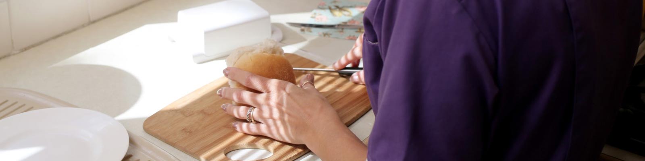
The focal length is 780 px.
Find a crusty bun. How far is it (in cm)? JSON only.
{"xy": [261, 62], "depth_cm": 108.3}
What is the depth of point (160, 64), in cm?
124.3
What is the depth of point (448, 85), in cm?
70.9
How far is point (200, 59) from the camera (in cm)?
124.6
